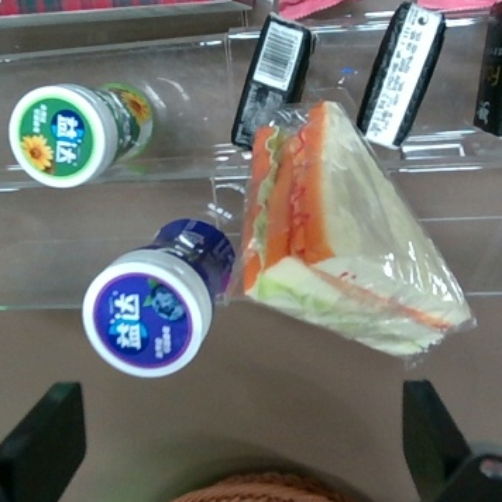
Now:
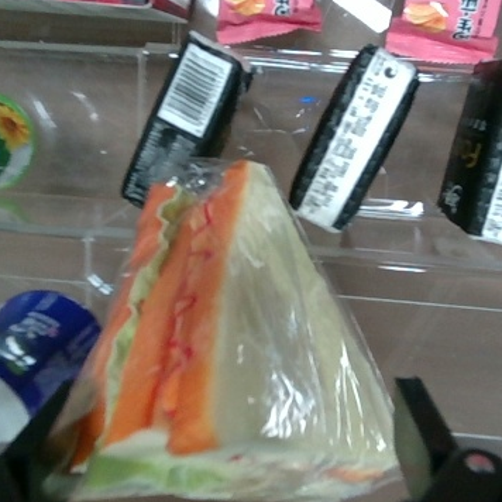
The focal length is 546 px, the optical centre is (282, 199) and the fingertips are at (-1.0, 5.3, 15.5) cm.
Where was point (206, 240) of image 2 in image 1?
[304, 156]
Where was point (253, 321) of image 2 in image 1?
[346, 201]
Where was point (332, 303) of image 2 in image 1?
[399, 200]
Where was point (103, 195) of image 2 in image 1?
[209, 152]
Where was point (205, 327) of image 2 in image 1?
[314, 203]
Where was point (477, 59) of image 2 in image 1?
[493, 2]
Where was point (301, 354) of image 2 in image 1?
[380, 223]
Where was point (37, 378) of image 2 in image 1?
[202, 265]
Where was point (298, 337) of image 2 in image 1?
[376, 214]
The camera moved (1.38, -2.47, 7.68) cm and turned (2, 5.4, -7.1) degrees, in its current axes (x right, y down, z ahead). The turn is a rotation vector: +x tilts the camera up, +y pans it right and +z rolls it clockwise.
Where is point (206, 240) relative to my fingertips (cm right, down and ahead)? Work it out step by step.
In image 1: (304, 156)
Lens distortion: small
Without the rotation = (304, 156) rotated by (-2, -5.4, 7.1) degrees = (257, 175)
Shift in y = 175 − 240 = -65 px
Pixels from centre = 175 − 199 = -24 px
Depth = (focal length × move down − pixels from centre × move ahead) ÷ shift = (546 × (-2.47) − (-24) × 7.68) ÷ (-65) = (-1348.62 − (-184.32)) ÷ (-65) = -1164.3 ÷ (-65) = 17.9 cm
Right of the camera = (x − centre x) × depth ÷ focal length = (206 − 282) × 17.9 ÷ 546 = -2.5 cm
Down from the camera = (y − centre y) × depth ÷ focal length = (240 − 199) × 17.9 ÷ 546 = 1.3 cm
From the fingertips = (right, down, depth) − fingertips = (-2.5, 1.3, 17.9) − (-1.0, 5.3, 15.5) = (-1.5, -4.0, 2.4) cm
Would the fingertips close on that exact spot? no
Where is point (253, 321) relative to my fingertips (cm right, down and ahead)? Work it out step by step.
In image 1: (346, 201)
Lens distortion: small
Without the rotation = (346, 201) rotated by (-2, -5.4, 7.1) degrees = (293, 225)
Shift in y = 225 − 321 = -96 px
Pixels from centre = 225 − 199 = 26 px
Depth = (focal length × move down − pixels from centre × move ahead) ÷ shift = (546 × (-2.47) − 26 × 7.68) ÷ (-96) = (-1348.62 − 199.68) ÷ (-96) = -1548.3 ÷ (-96) = 16.1 cm
Right of the camera = (x − centre x) × depth ÷ focal length = (253 − 282) × 16.1 ÷ 546 = -0.9 cm
Down from the camera = (y − centre y) × depth ÷ focal length = (321 − 199) × 16.1 ÷ 546 = 3.6 cm
From the fingertips = (right, down, depth) − fingertips = (-0.9, 3.6, 16.1) − (-1.0, 5.3, 15.5) = (0.1, -1.7, 0.6) cm
Would the fingertips close on that exact spot? maybe
